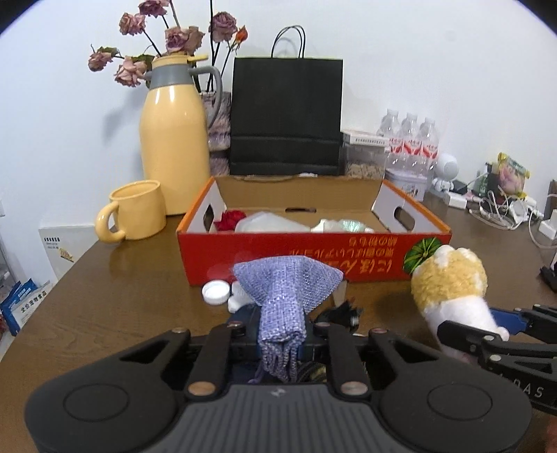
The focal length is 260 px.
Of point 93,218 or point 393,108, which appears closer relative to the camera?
point 393,108

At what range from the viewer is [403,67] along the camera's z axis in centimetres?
51.9

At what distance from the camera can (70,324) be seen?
0.216m

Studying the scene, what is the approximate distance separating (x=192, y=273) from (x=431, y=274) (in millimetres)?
239

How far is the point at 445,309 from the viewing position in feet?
0.544

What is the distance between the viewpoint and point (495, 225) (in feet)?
1.603

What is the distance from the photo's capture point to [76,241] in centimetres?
81.1

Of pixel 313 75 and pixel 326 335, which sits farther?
pixel 313 75

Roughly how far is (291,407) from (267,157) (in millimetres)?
582

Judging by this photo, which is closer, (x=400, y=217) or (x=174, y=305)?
(x=174, y=305)

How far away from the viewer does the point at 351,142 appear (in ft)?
1.646

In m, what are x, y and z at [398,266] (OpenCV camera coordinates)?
(0.145, 0.018, 0.290)

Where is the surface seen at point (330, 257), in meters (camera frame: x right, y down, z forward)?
(0.055, 0.006, 0.275)

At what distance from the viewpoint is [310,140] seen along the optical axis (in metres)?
0.550

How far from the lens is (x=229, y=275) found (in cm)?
28.1

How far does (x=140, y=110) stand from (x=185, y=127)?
364mm

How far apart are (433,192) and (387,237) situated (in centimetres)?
55.1
